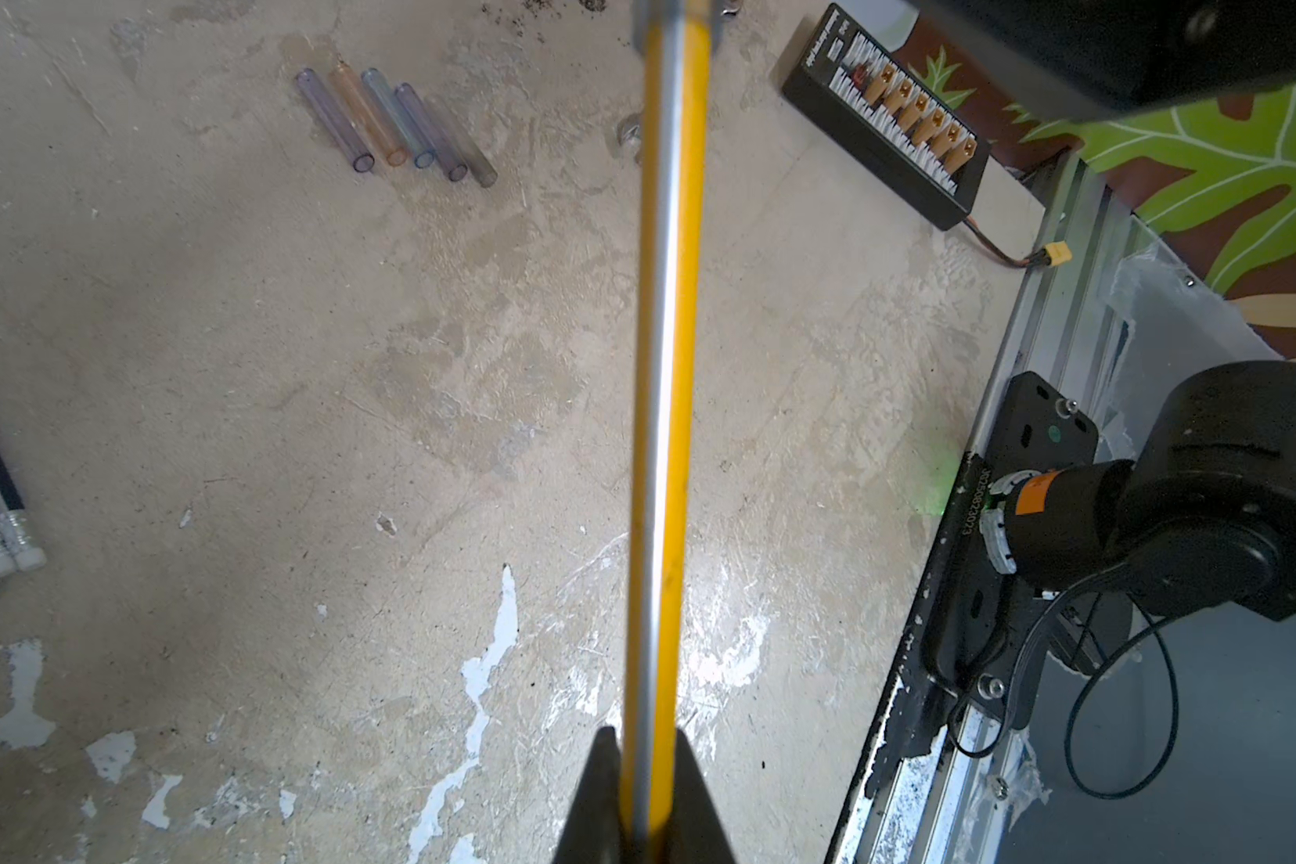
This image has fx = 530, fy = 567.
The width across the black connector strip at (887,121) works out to 7 centimeters.
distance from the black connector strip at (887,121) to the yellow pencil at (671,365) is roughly 37 centimeters
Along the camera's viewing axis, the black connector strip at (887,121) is 33 centimeters out.
